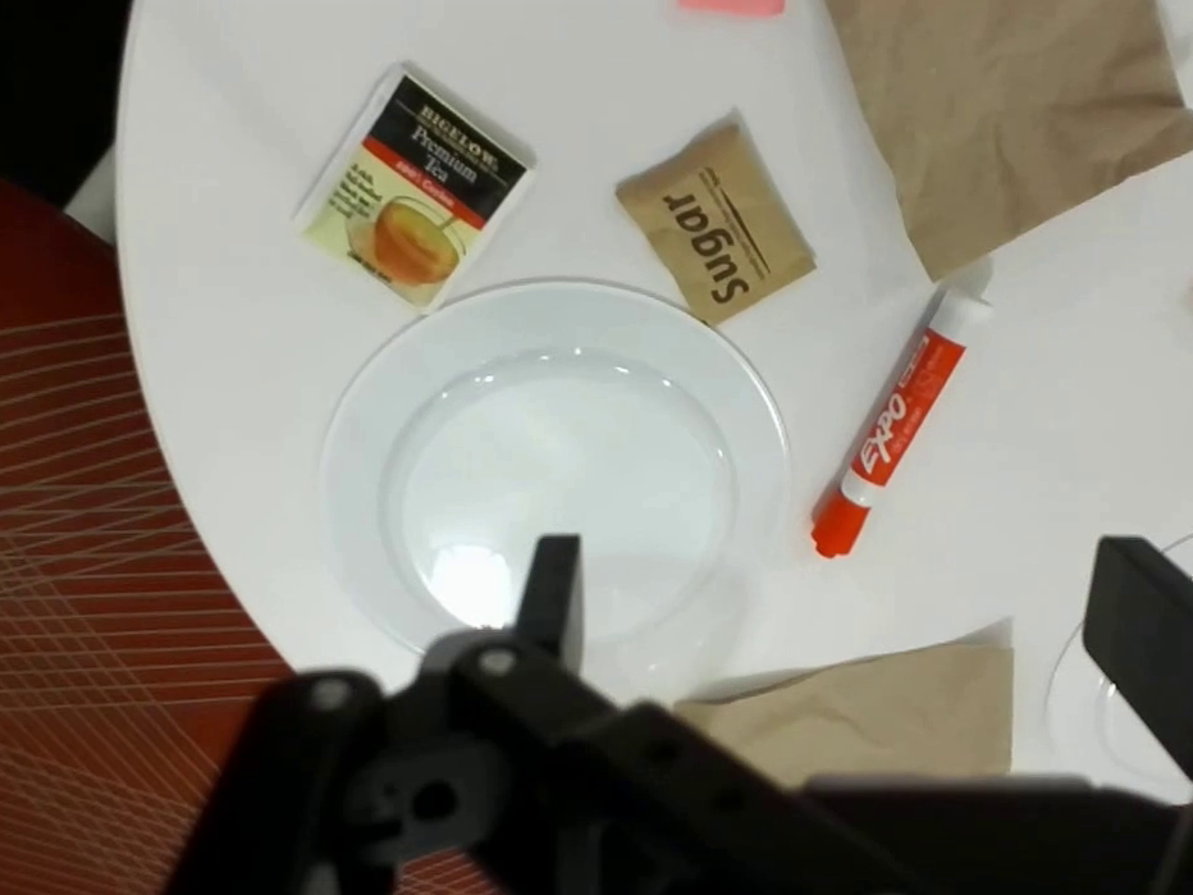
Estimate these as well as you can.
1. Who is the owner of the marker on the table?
The photo cannot tell.
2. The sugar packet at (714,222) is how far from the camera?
32.9 cm
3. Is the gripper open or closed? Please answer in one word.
Open
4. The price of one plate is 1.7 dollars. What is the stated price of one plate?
1.7 dollars
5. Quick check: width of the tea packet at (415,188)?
5.0 cm
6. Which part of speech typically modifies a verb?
An adverb
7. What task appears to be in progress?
A gripper appears to be positioned to pick up or arrange items on a table.
